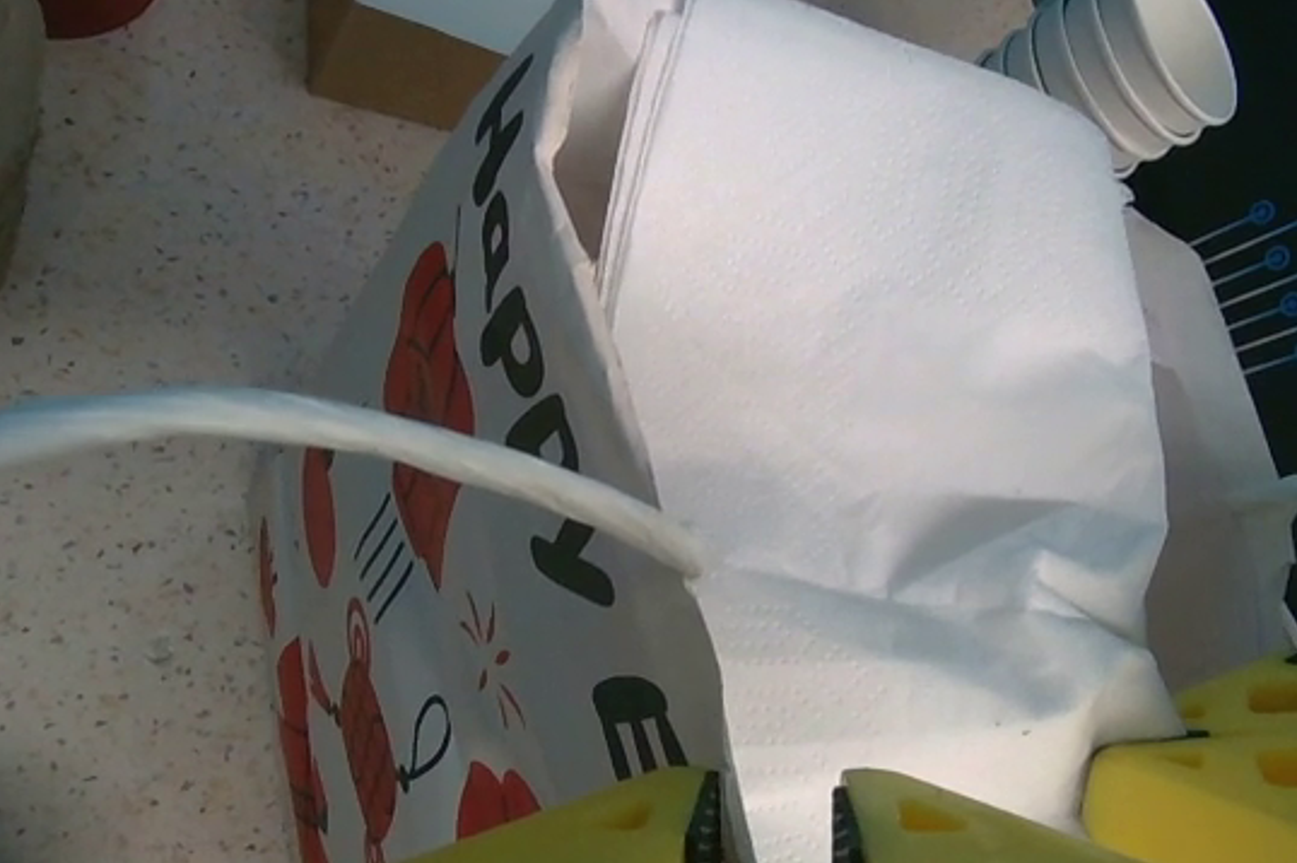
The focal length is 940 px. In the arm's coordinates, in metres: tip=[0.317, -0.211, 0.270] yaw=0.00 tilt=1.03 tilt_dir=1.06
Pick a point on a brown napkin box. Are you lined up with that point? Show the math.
Brown napkin box: at (415, 71)
Spot straight below the gripper: (424, 821)
Offset right in the image ~ 0.002 m
Offset up in the image ~ 0.266 m
Image right, in the arm's axes = (cos(yaw), sin(yaw)) = (cos(0.00), sin(0.00)) = (1.000, 0.000)
Image up, in the arm's axes = (-sin(yaw), cos(yaw)) = (0.000, 1.000)
Move = offset right * image right + offset up * image up = 0.002 * (1.000, 0.000) + 0.266 * (0.000, 1.000) = (0.002, 0.266) m
Goal = tip + move = (0.317, -0.211) + (0.002, 0.266) = (0.319, 0.055) m
Distance to move = sqrt(0.002**2 + 0.266**2) = 0.266 m
Lined up (within 0.02 m)? 0.266 >= 0.02, so no
